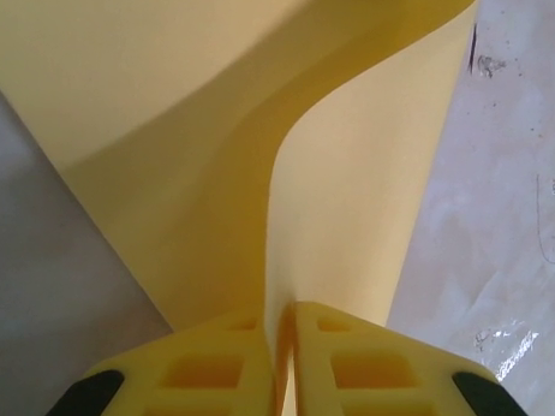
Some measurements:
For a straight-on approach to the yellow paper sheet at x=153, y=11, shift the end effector 0.024 m left and 0.058 m up.
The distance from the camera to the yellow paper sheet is 0.081 m.
